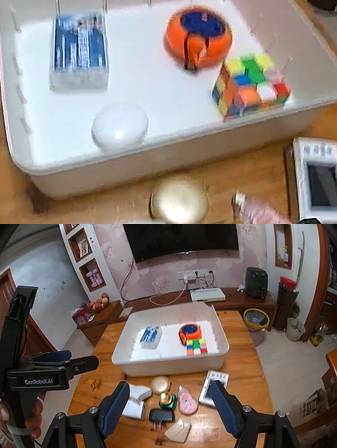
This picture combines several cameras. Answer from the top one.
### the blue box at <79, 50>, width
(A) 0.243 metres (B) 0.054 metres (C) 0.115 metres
(B) 0.054 metres

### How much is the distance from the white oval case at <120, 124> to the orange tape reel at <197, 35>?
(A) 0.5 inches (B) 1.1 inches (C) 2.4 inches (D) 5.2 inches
(D) 5.2 inches

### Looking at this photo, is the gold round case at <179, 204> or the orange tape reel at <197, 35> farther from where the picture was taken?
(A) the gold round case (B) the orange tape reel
(B) the orange tape reel

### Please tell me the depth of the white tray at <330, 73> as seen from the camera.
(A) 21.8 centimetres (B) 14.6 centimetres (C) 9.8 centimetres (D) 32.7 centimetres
(D) 32.7 centimetres

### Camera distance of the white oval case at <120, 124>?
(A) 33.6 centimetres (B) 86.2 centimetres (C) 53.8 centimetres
(A) 33.6 centimetres

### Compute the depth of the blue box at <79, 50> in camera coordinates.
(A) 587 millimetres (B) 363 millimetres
(B) 363 millimetres

